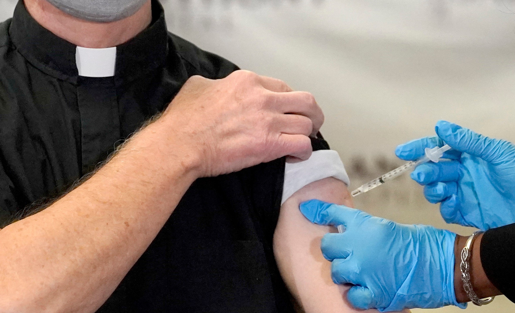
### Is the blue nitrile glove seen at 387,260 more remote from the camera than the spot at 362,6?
Nope.

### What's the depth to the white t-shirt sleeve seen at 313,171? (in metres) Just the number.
0.558

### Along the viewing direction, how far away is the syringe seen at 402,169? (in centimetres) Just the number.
58.6

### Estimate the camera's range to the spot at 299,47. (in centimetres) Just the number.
73.5

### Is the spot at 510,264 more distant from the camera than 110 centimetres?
Nope.

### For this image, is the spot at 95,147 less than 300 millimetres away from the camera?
Nope.

